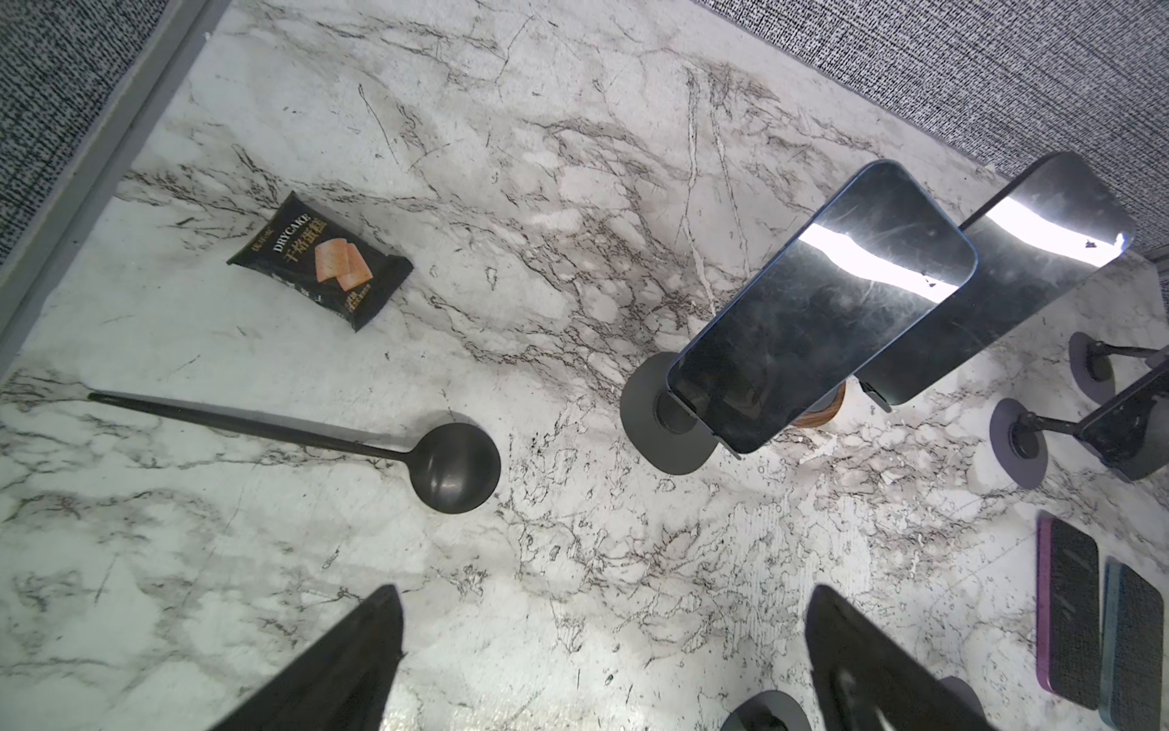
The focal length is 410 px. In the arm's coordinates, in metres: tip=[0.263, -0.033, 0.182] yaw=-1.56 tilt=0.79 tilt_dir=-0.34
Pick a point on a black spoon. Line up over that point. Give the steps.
Black spoon: pixel (452, 460)
Going straight down, the gripper lands at: (507, 533)
Error right in the image ≈ -0.035 m
Error up in the image ≈ 0.038 m
Image right, in the arm's axes = (cos(yaw), sin(yaw)) = (cos(-1.56), sin(-1.56)) = (0.011, -1.000)
Image up, in the arm's axes = (-sin(yaw), cos(yaw)) = (1.000, 0.011)
Move = error right × image right + error up × image up = -0.035 × (0.011, -1.000) + 0.038 × (1.000, 0.011) = (0.038, 0.035) m
Target = tip + move = (0.263, -0.033) + (0.038, 0.035) = (0.301, 0.002) m
Length of the move = √(0.038² + 0.035²) = 0.052 m
Lined up to begin with (within 0.02 m)? 0.052 ≥ 0.02, so no
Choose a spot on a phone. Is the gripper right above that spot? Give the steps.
Phone: pixel (878, 257)
Going straight down, the gripper lands at: (507, 533)
Error right in the image ≈ 0.144 m
Error up in the image ≈ 0.121 m
Image right, in the arm's axes = (cos(yaw), sin(yaw)) = (cos(-1.56), sin(-1.56)) = (0.011, -1.000)
Image up, in the arm's axes = (-sin(yaw), cos(yaw)) = (1.000, 0.011)
Move = error right × image right + error up × image up = 0.144 × (0.011, -1.000) + 0.121 × (1.000, 0.011) = (0.123, -0.143) m
Target = tip + move = (0.263, -0.033) + (0.123, -0.143) = (0.386, -0.176) m
Length of the move = √(0.123² + (-0.143)²) = 0.189 m
Lined up (within 0.02 m)? 0.189 ≥ 0.02, so no
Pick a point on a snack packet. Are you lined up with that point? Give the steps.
Snack packet: pixel (302, 250)
Going straight down, the gripper lands at: (507, 533)
Error right in the image ≈ -0.124 m
Error up in the image ≈ 0.145 m
Image right, in the arm's axes = (cos(yaw), sin(yaw)) = (cos(-1.56), sin(-1.56)) = (0.011, -1.000)
Image up, in the arm's axes = (-sin(yaw), cos(yaw)) = (1.000, 0.011)
Move = error right × image right + error up × image up = -0.124 × (0.011, -1.000) + 0.145 × (1.000, 0.011) = (0.144, 0.126) m
Target = tip + move = (0.263, -0.033) + (0.144, 0.126) = (0.407, 0.093) m
Length of the move = √(0.144² + 0.126²) = 0.191 m
Lined up (within 0.02 m)? 0.191 ≥ 0.02, so no
